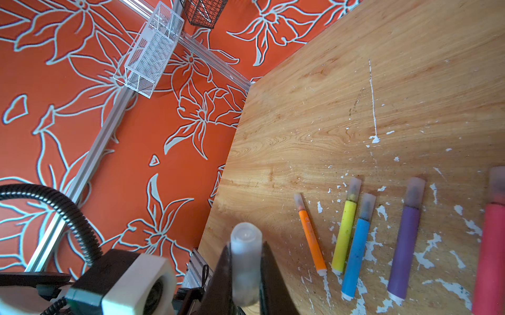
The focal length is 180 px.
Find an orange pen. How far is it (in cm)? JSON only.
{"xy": [318, 258], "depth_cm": 27.7}
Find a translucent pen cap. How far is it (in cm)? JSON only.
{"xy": [416, 183], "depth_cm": 21.8}
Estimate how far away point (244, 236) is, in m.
0.09
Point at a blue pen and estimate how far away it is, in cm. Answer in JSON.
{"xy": [367, 204], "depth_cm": 24.9}
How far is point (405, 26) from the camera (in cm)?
31.4
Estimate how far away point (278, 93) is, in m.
0.60
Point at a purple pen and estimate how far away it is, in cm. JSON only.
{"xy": [411, 213], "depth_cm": 20.6}
